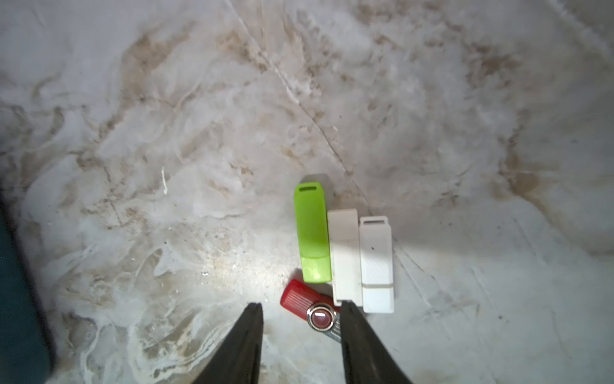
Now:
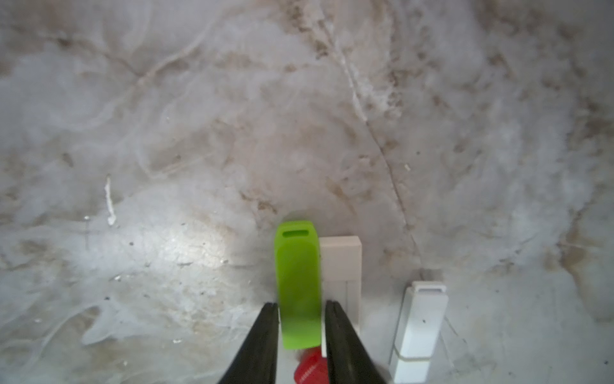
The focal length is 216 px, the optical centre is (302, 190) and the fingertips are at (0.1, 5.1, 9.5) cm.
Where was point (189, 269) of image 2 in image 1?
[207, 220]
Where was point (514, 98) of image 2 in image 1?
[405, 61]
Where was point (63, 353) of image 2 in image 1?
[145, 282]
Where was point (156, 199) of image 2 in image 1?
[186, 175]
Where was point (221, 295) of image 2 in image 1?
[227, 237]
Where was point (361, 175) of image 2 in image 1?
[303, 140]
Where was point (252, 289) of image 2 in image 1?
[246, 232]
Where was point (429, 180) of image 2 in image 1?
[355, 135]
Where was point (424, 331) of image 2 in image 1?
[377, 258]
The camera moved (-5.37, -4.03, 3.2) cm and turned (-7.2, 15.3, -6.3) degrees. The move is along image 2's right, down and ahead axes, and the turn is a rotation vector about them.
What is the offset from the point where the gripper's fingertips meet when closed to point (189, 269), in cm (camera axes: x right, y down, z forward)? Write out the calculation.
Match in image 1: (207, 220)
Lens distortion: small
Corrected for the turn = (207, 220) rotated by (7.2, -15.3, 6.3) degrees = (126, 180)
Parallax in y = 180 − 269 = -89 px
Pixels from centre = 180 − 190 = -10 px
Depth = (focal length × move down − pixels from centre × move ahead) ÷ parallax = (216 × (-4.03) − (-10) × 3.2) ÷ (-89) = (-870.48 − (-32)) ÷ (-89) = -838.48 ÷ (-89) = 9.4 cm
Right of the camera ≈ -4.9 cm
Down from the camera ≈ 3.2 cm
From the fingertips = (right, down, depth) − fingertips = (-4.9, 3.2, 9.4) − (0.1, 5.1, 9.5) = (-5.0, -1.9, -0.1) cm
If I closed now, would that point be between the fingertips? no
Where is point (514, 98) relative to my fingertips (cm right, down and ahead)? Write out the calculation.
Match in image 1: (405, 61)
Lens distortion: small
Corrected for the turn = (405, 61) rotated by (7.2, -15.3, 6.3) degrees = (360, 45)
Parallax in x = 360 − 514 = -154 px
Pixels from centre = 360 − 302 = 58 px
Depth = (focal length × move right − pixels from centre × move ahead) ÷ parallax = (216 × (-5.37) − 58 × 3.2) ÷ (-154) = (-1159.92 − 185.6) ÷ (-154) = -1345.52 ÷ (-154) = 8.7 cm
Right of the camera ≈ 8.5 cm
Down from the camera ≈ -3.5 cm
From the fingertips = (right, down, depth) − fingertips = (8.5, -3.5, 8.7) − (0.1, 5.1, 9.5) = (8.4, -8.6, -0.8) cm
If I closed now, would that point be between the fingertips? no
